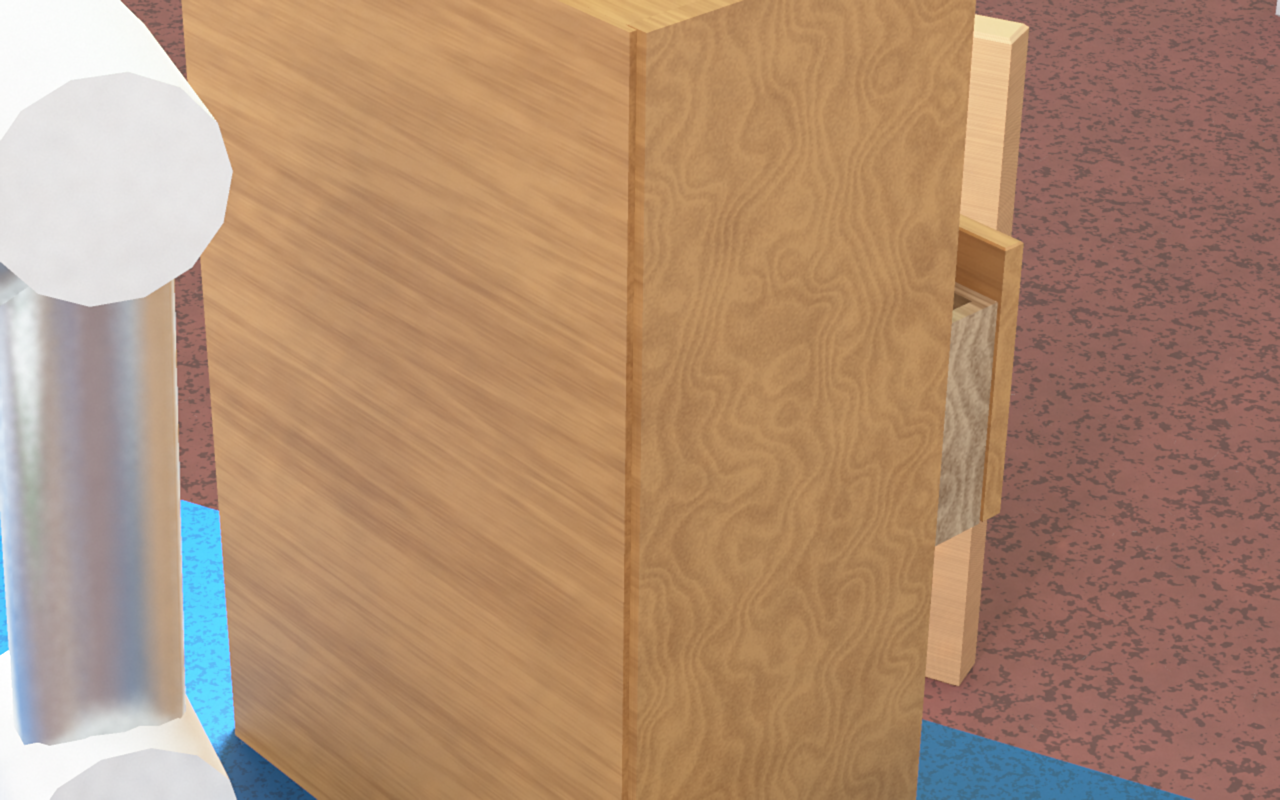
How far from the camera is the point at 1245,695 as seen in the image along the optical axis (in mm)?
2726

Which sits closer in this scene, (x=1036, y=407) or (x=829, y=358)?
(x=829, y=358)

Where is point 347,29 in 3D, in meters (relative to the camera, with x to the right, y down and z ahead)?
(-0.120, -0.152, 1.171)

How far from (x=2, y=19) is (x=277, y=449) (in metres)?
0.30

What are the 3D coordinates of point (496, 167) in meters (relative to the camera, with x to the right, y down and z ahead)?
(-0.056, -0.091, 1.123)

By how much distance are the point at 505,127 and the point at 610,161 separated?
62 mm

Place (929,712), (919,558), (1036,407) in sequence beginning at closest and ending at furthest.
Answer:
(919,558) → (929,712) → (1036,407)

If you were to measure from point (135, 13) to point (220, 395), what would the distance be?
9.564 ft

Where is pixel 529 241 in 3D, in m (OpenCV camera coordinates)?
(-0.043, -0.062, 1.123)

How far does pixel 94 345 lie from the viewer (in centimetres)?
110.3

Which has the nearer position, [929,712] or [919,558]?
[919,558]

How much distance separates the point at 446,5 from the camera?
43.81 inches

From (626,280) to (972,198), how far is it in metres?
1.43

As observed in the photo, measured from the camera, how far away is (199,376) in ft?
10.62

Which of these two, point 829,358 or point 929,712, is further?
point 929,712

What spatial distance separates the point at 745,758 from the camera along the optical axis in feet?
4.09

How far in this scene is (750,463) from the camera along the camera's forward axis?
1.17 m

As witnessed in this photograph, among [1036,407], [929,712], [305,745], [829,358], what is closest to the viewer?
[829,358]

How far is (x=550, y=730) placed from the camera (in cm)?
123.1

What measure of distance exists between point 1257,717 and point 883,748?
1.46 m

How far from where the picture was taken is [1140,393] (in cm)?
322.9

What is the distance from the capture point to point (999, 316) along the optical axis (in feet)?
4.19

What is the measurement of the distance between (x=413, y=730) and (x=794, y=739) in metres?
0.18
